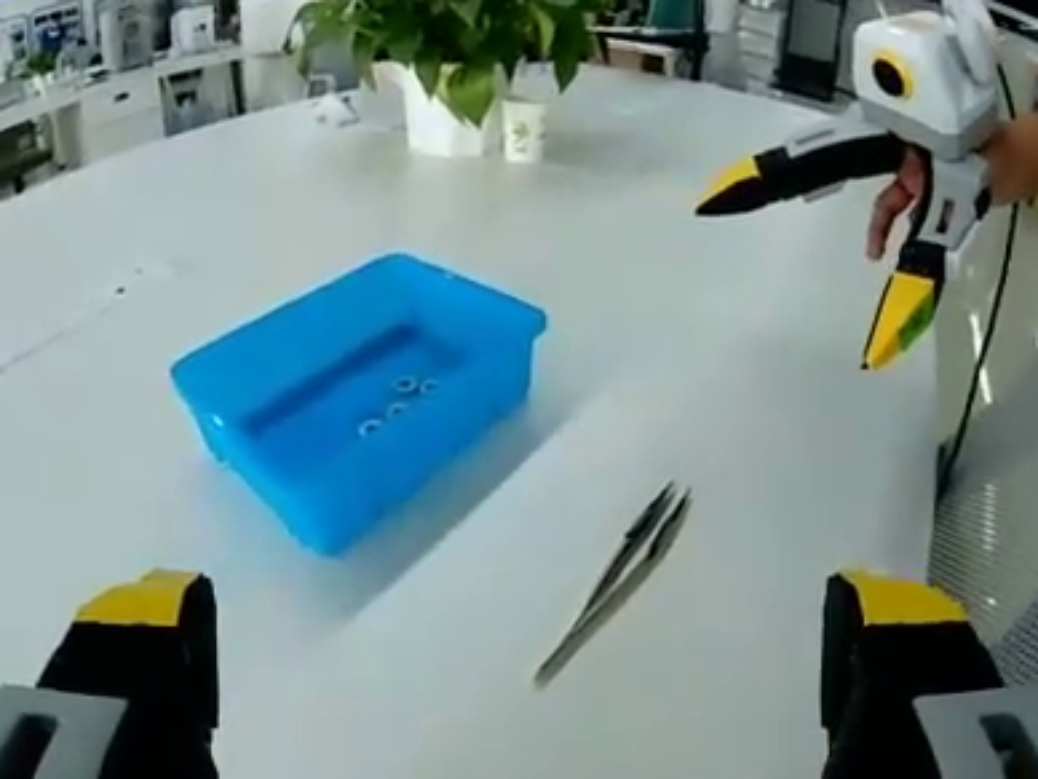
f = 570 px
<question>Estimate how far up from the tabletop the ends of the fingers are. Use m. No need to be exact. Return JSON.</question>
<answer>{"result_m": 0.10}</answer>
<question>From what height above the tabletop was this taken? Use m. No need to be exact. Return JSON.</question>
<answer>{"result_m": 0.21}</answer>
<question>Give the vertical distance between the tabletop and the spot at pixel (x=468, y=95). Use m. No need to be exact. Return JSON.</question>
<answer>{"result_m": 0.10}</answer>
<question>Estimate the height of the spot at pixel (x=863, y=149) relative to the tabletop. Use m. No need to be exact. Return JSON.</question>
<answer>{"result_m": 0.16}</answer>
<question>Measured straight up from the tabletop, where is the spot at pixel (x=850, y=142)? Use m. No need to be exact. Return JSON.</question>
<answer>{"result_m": 0.16}</answer>
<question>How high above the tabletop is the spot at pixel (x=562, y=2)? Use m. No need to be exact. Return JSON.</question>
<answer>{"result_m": 0.21}</answer>
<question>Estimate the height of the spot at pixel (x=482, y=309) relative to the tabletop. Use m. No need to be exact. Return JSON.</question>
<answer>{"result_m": 0.04}</answer>
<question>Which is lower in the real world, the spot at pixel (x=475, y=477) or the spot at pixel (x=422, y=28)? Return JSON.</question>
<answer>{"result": "spot at pixel (x=475, y=477)"}</answer>
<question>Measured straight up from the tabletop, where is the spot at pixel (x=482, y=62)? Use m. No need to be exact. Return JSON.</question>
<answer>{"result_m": 0.14}</answer>
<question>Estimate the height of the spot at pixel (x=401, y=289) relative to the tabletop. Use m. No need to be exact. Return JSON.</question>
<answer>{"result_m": 0.03}</answer>
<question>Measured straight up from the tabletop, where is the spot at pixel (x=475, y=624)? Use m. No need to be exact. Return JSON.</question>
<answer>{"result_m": 0.00}</answer>
